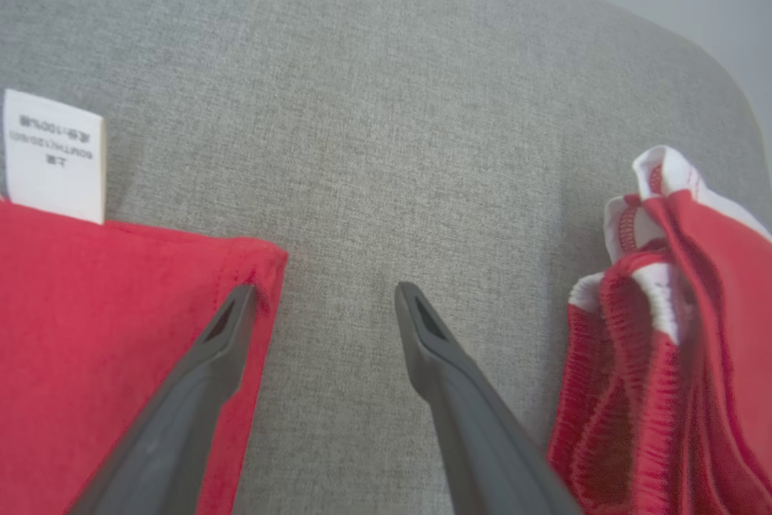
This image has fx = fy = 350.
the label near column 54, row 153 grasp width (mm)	28
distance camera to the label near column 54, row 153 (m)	0.094
